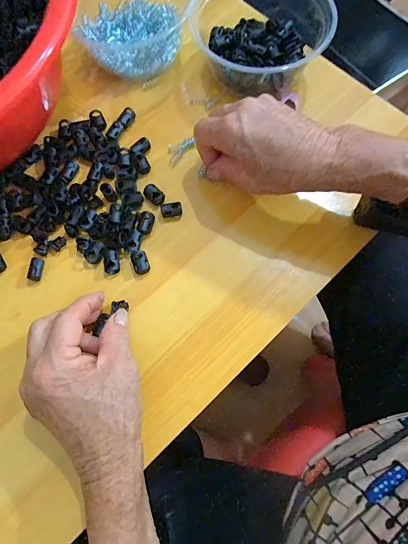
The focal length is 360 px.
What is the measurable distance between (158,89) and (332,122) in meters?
0.19

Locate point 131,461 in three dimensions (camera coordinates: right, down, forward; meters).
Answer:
(-0.048, 0.125, 0.236)

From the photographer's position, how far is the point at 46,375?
0.759 ft

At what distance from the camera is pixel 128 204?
335 millimetres

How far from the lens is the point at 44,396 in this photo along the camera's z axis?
0.763ft

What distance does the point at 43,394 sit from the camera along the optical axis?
232 millimetres

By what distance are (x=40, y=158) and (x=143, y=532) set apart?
32.9 cm

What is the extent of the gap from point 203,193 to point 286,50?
0.550 feet

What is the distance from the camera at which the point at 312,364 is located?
78.7 cm

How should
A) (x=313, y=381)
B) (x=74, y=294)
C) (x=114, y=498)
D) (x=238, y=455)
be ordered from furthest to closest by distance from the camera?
(x=313, y=381) → (x=238, y=455) → (x=74, y=294) → (x=114, y=498)

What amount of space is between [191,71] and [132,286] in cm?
24.6

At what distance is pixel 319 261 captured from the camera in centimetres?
32.0

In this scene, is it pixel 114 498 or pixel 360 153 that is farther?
pixel 360 153

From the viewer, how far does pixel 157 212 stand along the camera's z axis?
335 millimetres

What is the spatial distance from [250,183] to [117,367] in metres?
0.18

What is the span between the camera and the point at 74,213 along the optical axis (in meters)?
0.33

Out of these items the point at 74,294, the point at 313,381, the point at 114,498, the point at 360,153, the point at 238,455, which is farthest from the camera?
the point at 313,381

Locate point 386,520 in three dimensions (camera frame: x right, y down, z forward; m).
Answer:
(0.126, 0.171, 0.246)

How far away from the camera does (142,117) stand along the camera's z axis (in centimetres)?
36.5

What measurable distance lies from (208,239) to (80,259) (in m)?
0.12

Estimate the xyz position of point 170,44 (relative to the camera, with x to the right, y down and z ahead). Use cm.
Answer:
(-3.5, -23.6, 37.0)

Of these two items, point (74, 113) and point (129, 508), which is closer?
point (129, 508)

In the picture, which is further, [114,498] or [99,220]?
[99,220]
